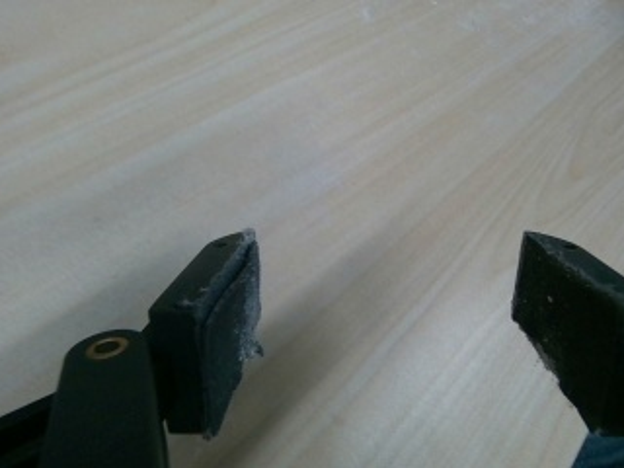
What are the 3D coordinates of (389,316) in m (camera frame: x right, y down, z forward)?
(0.028, 0.030, 0.153)

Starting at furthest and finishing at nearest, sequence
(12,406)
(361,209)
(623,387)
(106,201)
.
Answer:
(361,209), (106,201), (12,406), (623,387)

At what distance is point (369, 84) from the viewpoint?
0.195 metres

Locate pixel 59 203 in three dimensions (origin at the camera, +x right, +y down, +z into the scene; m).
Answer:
(-0.077, -0.009, 0.137)

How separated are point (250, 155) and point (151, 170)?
35mm

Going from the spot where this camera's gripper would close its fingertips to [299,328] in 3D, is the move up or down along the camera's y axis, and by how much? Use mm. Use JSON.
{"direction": "down", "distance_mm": 24}

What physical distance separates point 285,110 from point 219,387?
0.126m

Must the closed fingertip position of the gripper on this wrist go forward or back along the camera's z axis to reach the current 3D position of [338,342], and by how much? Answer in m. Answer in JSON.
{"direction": "forward", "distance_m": 0.033}

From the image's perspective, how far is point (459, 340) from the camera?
157mm

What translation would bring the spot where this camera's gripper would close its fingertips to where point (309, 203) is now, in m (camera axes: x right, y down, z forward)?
(-0.021, -0.019, 0.050)

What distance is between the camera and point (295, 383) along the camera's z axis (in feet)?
0.446

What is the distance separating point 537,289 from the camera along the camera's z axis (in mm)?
87

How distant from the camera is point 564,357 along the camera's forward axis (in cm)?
7.7

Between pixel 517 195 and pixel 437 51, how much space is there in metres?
0.088

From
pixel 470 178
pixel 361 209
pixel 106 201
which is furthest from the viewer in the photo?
pixel 470 178

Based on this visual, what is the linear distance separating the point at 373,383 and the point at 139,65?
143 millimetres

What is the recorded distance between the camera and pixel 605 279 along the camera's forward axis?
2.79 inches

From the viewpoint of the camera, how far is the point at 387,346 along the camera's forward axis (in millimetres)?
149

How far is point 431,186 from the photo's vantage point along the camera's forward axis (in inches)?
7.18

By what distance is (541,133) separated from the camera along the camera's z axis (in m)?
0.218

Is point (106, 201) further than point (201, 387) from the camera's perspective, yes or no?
Yes

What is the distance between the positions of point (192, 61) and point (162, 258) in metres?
0.082

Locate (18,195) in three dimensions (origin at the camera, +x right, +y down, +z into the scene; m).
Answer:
(-0.088, -0.011, 0.135)

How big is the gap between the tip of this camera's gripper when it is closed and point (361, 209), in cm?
5.8

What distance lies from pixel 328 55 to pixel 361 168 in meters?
0.060

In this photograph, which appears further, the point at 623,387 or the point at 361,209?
the point at 361,209

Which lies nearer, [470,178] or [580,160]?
[470,178]
